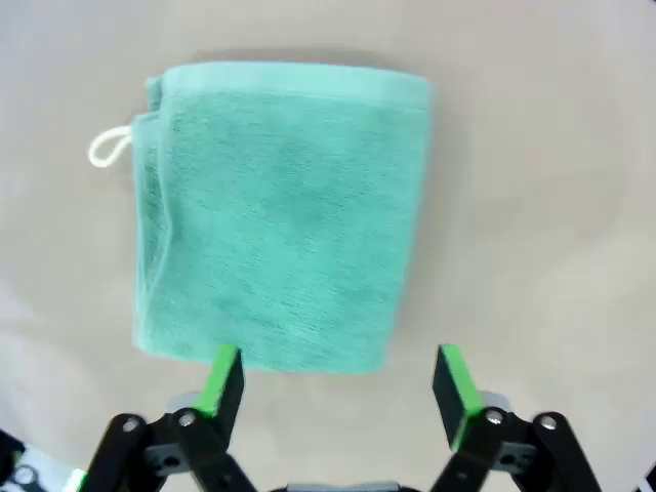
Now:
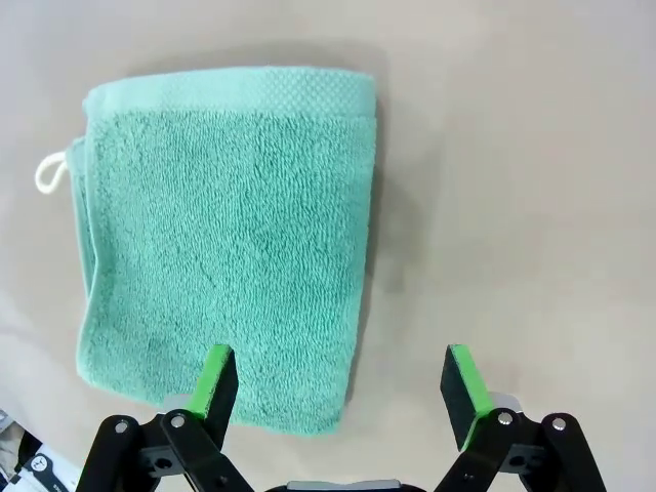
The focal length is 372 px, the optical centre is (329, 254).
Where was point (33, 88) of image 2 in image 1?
[88, 64]
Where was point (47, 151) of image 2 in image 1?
[104, 125]
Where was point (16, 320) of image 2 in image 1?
[35, 308]
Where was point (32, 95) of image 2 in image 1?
[86, 71]
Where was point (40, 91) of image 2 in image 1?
[98, 67]
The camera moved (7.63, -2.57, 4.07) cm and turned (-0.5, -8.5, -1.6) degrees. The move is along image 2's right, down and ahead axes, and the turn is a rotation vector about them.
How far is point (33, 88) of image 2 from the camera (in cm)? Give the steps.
In image 1: (88, 64)
Lens distortion: too large to triangulate
Estimated depth ≈ 19.1 cm
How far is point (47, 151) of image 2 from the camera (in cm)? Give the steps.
In image 1: (104, 125)
Lens distortion: too large to triangulate
Estimated depth ≈ 20.4 cm
